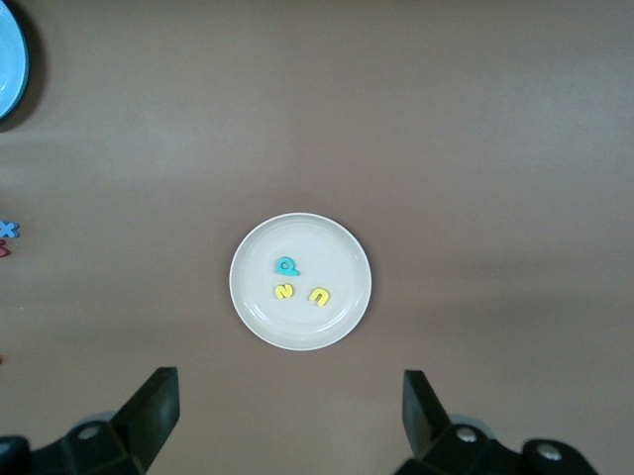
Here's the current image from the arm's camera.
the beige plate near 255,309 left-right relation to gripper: left
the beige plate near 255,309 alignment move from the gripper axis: 7.9 centimetres left and 8.7 centimetres down
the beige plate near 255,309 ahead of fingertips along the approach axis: 38.7 centimetres
